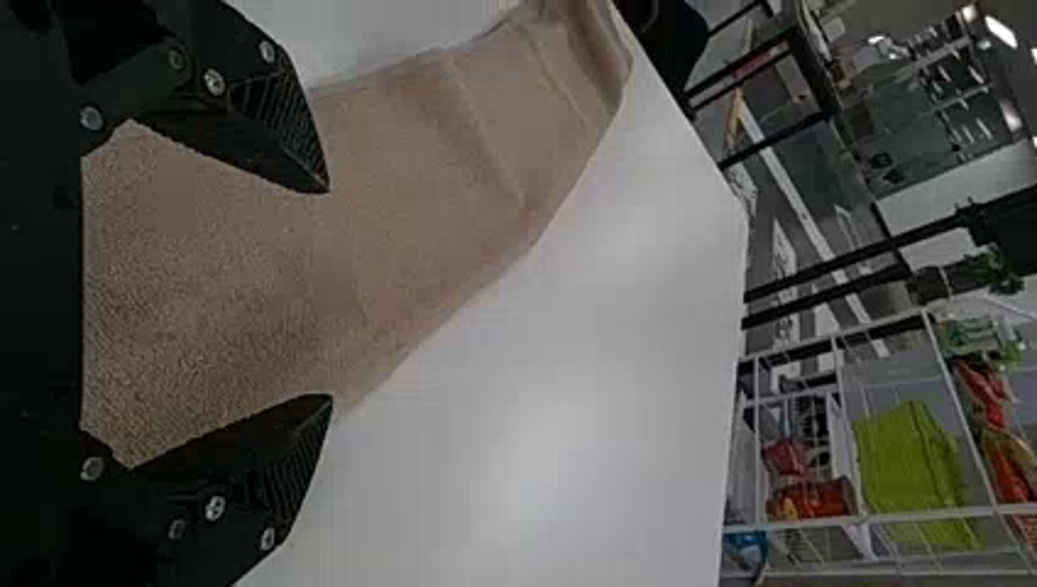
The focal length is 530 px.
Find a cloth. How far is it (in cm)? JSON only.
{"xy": [267, 292], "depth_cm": 27.4}
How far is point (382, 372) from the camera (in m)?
0.31
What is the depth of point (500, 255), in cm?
42.3
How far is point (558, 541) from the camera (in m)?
0.37
